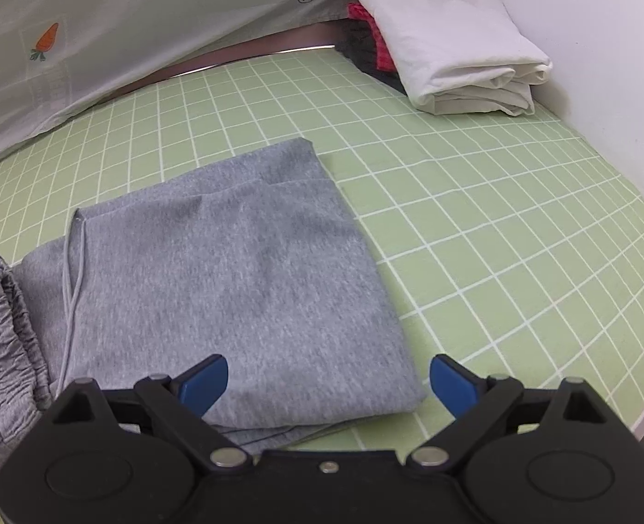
Operator: Report the point-to-point distance between the surface at (177, 302) and the half-folded gray sweatpants at (232, 284).
Robot: ~1.7 inches
Operator: Report the point-to-point distance between the surface at (404, 377) and the surface at (264, 284).
Robot: ~4.5 inches
Operator: Report the point-to-point distance between the surface at (453, 77) and the surface at (286, 344).
Robot: ~13.9 inches
